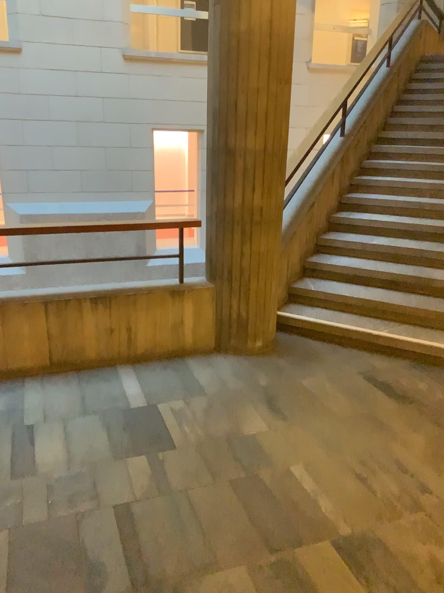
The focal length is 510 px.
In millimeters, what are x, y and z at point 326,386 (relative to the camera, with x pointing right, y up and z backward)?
(653, -563, -3171)

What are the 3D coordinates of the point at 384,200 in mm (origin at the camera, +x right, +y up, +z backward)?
(1580, 933, -4933)

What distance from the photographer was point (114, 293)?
10.9ft

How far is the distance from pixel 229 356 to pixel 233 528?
165cm

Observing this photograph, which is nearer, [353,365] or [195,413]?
[195,413]

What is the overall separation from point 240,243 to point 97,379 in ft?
4.19

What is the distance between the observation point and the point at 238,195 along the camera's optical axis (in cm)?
330

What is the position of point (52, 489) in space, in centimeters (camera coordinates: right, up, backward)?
(-73, -83, -220)

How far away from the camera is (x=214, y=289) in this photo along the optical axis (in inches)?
138

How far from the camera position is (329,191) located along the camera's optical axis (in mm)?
4785

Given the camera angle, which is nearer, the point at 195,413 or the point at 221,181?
the point at 195,413

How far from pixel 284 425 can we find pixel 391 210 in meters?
2.83

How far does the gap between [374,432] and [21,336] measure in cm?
217

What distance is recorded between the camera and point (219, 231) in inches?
132

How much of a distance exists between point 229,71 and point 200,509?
95.8 inches

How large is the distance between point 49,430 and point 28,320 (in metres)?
0.83

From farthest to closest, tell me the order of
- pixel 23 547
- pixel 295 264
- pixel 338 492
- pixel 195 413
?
pixel 295 264, pixel 195 413, pixel 338 492, pixel 23 547

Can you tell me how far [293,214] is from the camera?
172 inches

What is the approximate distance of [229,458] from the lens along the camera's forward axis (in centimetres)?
245

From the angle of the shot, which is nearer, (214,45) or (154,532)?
(154,532)

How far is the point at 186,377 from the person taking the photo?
3281 millimetres

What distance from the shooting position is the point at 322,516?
6.91ft

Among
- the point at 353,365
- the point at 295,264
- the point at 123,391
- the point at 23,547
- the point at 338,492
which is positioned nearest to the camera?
the point at 23,547
